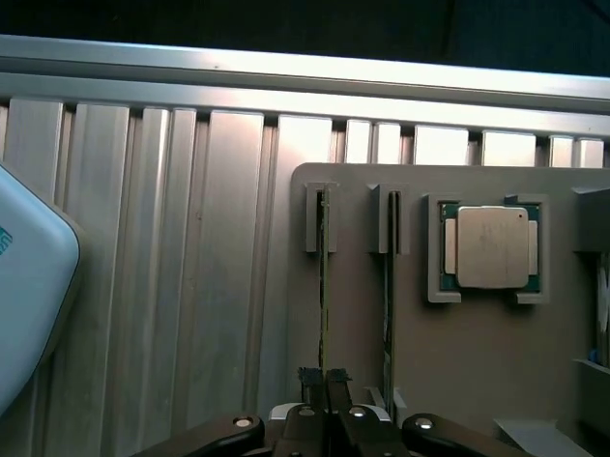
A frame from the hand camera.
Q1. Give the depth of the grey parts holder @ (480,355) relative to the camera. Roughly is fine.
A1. 0.21 m

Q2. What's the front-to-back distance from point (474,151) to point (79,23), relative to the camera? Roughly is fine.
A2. 0.85 m

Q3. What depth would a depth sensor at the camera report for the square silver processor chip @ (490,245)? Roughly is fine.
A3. 0.20 m

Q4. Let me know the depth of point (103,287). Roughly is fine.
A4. 0.22 m

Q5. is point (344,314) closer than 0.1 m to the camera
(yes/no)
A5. No

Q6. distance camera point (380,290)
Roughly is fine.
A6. 0.21 m

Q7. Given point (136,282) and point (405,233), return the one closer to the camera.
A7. Point (405,233)

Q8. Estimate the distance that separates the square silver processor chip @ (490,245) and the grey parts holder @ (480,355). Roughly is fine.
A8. 0.06 m

